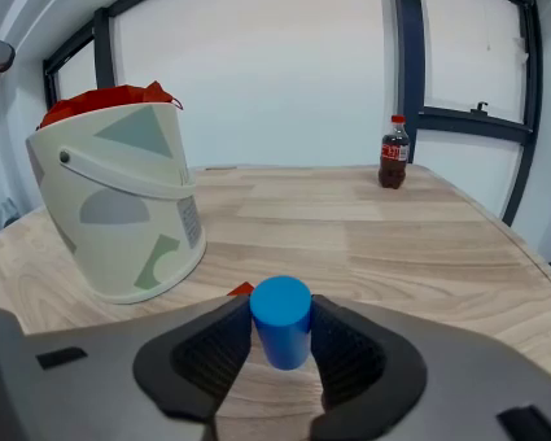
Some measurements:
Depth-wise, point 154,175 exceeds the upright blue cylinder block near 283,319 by 2.7 inches.
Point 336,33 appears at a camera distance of 24.6 inches.
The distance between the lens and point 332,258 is 9.4 inches.
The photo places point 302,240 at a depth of 10.8 inches.
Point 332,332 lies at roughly 3.2 inches from the camera.
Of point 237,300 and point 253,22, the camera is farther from point 253,22.
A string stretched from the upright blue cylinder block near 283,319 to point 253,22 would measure 44.1 inches.
